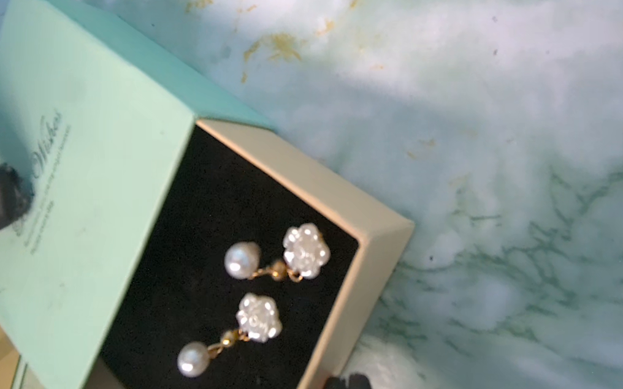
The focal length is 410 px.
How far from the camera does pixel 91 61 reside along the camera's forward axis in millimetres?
116

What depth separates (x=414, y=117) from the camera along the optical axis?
11.0 cm

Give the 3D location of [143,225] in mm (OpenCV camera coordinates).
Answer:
(-42, 7, 108)

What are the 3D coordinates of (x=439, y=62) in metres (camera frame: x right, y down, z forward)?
(0.035, -0.033, 0.107)

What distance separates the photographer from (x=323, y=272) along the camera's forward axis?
11.2 centimetres

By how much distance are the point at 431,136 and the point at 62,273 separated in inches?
4.35

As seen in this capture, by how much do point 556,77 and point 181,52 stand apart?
0.393ft

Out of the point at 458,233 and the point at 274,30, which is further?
the point at 274,30

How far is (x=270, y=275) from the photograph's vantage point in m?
0.12

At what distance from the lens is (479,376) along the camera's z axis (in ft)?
0.34

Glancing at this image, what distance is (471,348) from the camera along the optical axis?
4.14 inches

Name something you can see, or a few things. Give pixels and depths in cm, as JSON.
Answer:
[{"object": "drawer-style jewelry box", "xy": [76, 164], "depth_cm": 12.0}]

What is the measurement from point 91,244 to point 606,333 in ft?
0.43

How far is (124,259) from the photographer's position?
11.1 cm

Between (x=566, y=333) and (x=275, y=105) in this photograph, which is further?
(x=275, y=105)

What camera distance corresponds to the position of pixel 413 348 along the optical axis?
0.11 m

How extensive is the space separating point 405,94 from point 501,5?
31 mm
